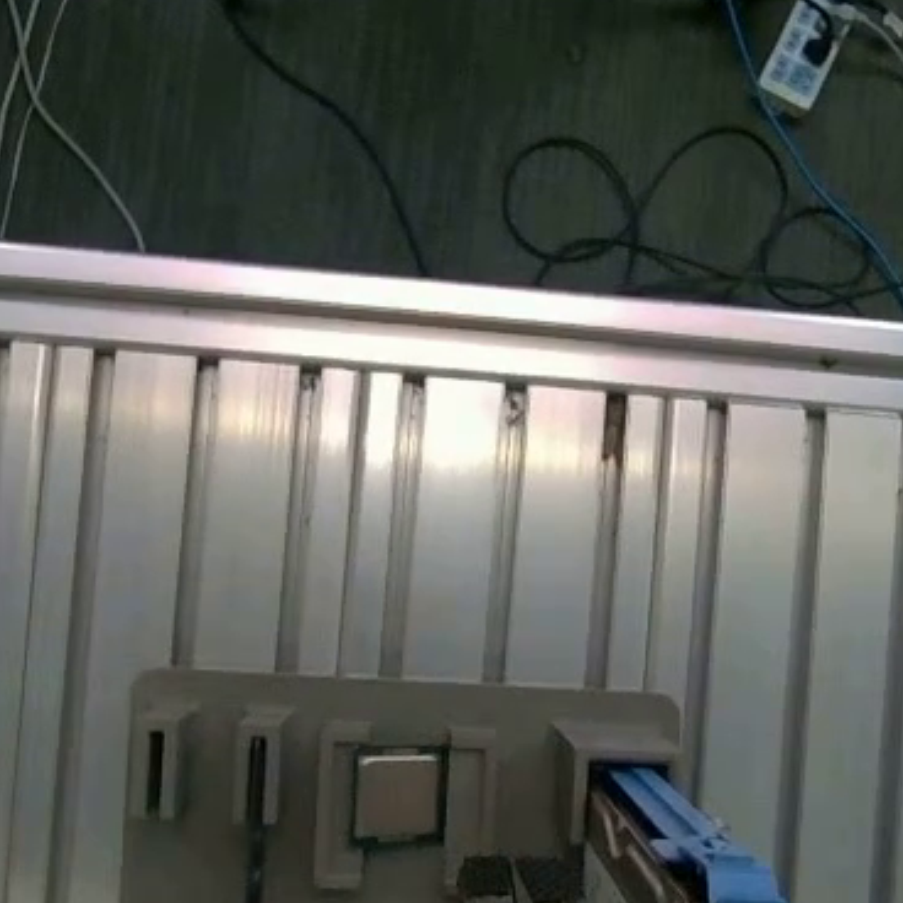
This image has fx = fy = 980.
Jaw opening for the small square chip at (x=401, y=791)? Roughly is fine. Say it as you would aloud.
Three centimetres
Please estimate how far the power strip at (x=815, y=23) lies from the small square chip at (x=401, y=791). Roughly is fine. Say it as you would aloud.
One hundred twenty-five centimetres
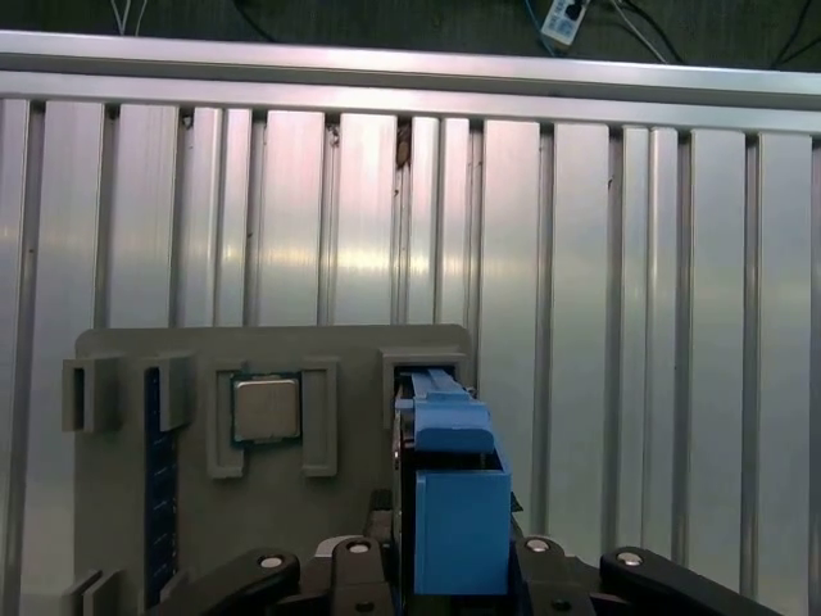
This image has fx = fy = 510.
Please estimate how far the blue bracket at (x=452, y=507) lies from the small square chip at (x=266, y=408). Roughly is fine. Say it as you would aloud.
Seventeen centimetres
